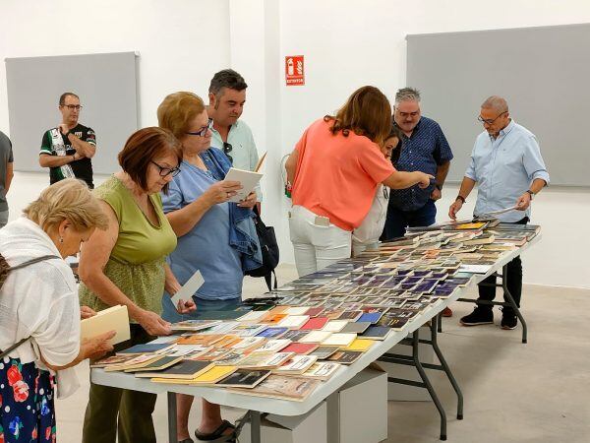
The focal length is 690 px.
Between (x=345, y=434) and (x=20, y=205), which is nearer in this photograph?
(x=345, y=434)

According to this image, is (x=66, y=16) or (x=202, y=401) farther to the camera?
(x=66, y=16)

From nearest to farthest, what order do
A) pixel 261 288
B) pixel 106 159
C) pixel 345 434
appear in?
pixel 345 434 → pixel 261 288 → pixel 106 159

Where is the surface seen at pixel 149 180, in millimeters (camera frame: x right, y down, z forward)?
(-480, -135, 2289)

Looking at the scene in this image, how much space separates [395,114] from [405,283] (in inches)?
79.4

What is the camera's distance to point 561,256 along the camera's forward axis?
5.96 m

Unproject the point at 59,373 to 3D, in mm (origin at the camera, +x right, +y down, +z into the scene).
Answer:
(-653, 421, 1919)

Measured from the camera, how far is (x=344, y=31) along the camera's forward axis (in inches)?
254

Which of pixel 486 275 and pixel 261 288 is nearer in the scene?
pixel 486 275

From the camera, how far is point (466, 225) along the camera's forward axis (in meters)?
4.34

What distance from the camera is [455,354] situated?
4.24m

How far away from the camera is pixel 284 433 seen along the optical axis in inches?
86.1

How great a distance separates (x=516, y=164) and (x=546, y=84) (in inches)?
63.2

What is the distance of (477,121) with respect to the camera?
19.9 feet

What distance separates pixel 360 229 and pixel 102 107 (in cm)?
460

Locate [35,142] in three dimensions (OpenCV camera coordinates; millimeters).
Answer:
(-2880, -880, 7691)

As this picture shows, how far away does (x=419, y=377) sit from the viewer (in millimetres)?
3570

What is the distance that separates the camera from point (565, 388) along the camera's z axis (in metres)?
3.68

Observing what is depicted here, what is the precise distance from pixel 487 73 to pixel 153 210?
430cm

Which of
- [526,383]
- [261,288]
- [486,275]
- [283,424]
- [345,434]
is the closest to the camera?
[283,424]

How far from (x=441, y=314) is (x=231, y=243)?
2530 millimetres

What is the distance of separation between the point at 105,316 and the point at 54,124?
20.1 feet

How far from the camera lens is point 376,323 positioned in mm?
2373
